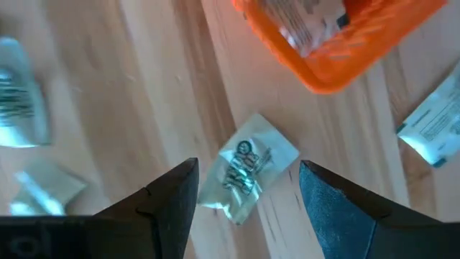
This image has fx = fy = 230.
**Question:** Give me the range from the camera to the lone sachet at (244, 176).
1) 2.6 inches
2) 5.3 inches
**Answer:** 2

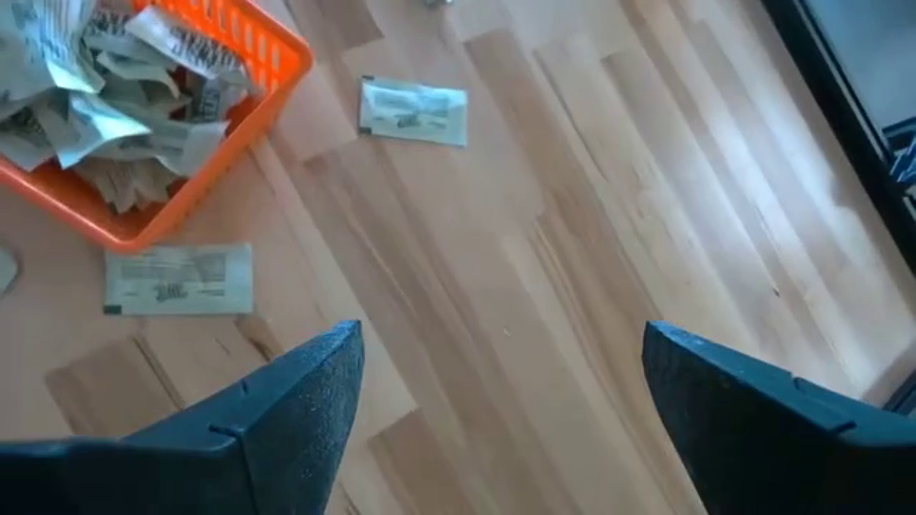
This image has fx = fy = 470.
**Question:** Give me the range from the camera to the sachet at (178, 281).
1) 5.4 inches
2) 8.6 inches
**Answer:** 2

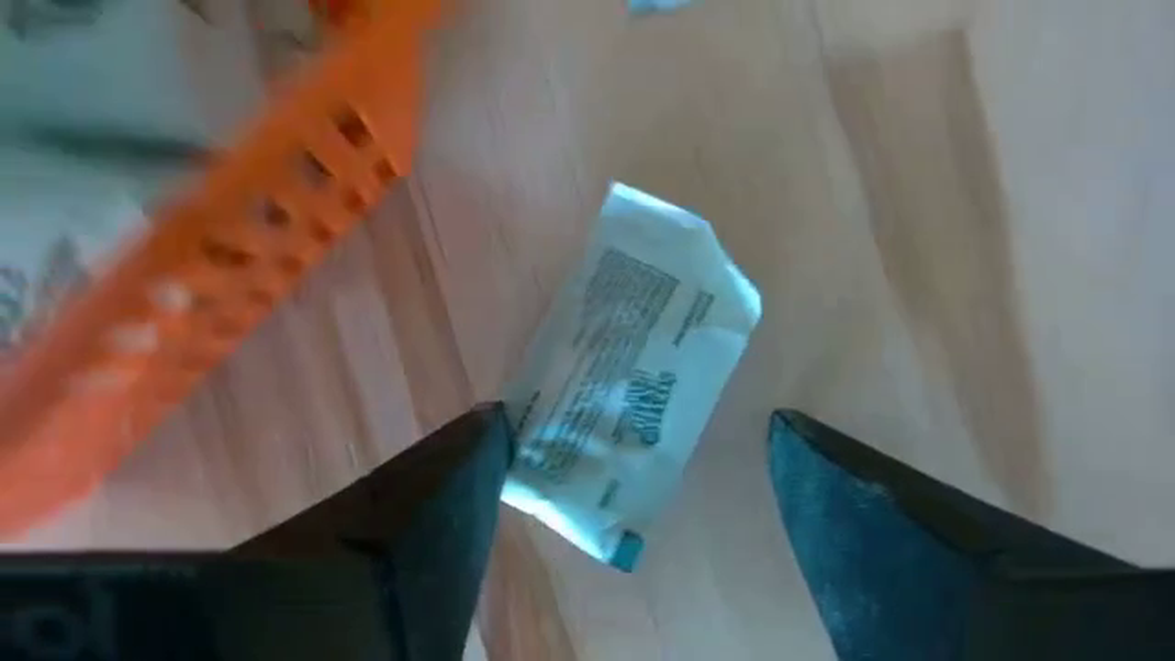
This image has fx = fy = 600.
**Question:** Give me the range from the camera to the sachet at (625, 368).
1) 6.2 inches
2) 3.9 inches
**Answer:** 2

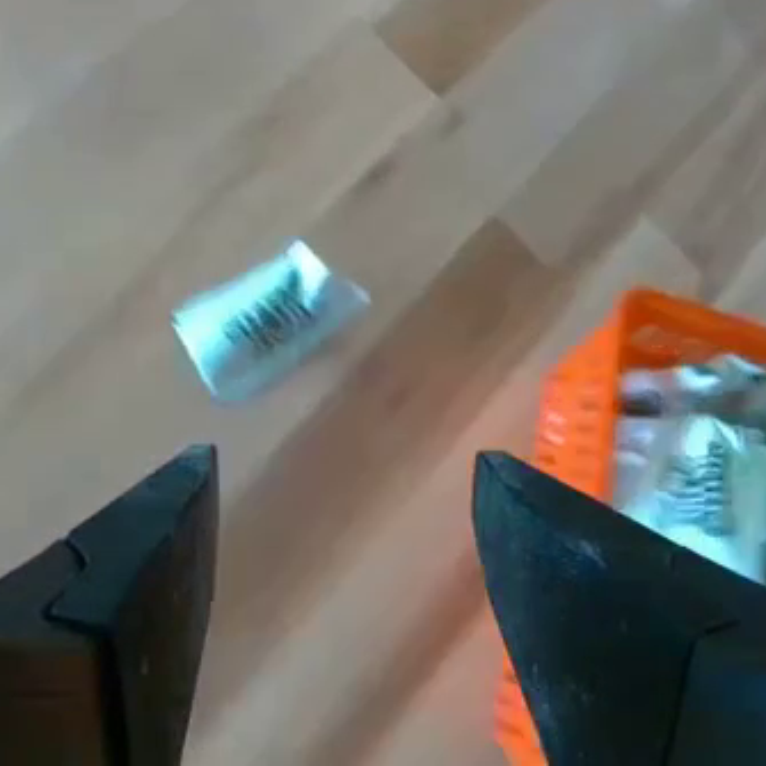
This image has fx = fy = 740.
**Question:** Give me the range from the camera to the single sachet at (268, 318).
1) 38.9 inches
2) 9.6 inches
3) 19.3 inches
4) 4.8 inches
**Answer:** 2

